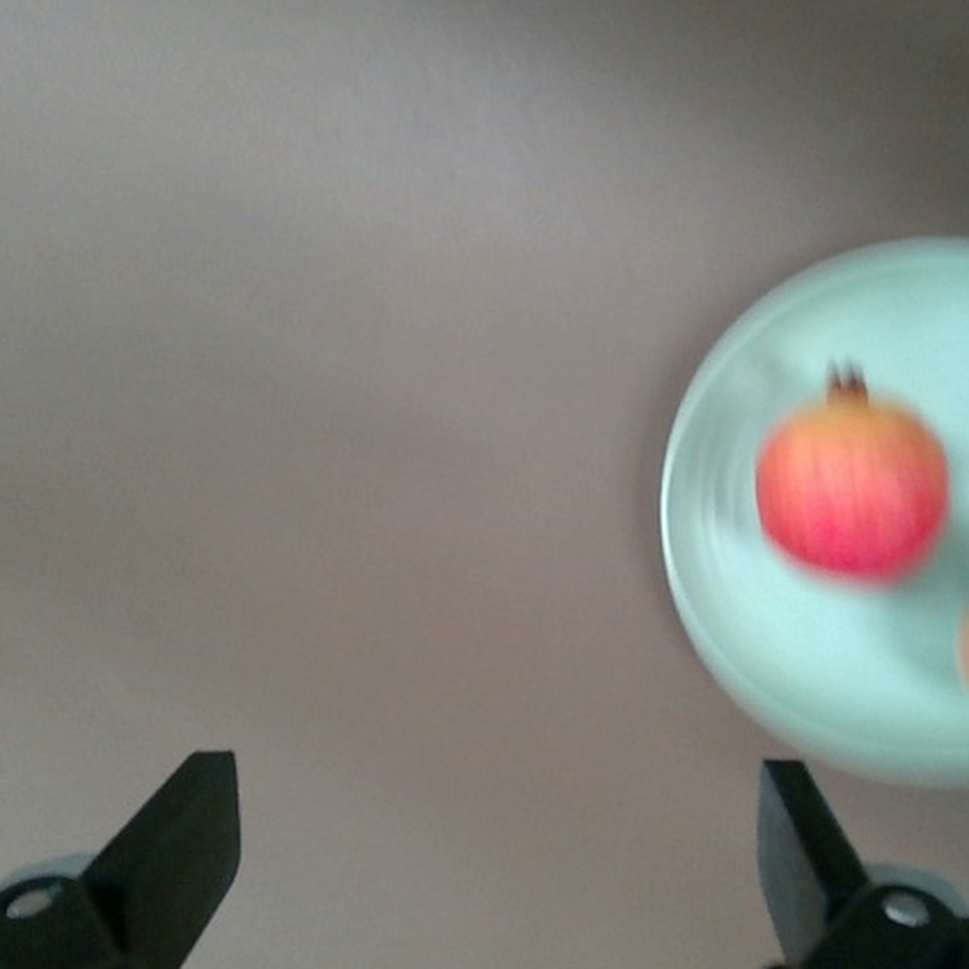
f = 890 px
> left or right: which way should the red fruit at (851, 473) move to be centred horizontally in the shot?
left
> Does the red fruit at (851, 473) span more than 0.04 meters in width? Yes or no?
Yes.
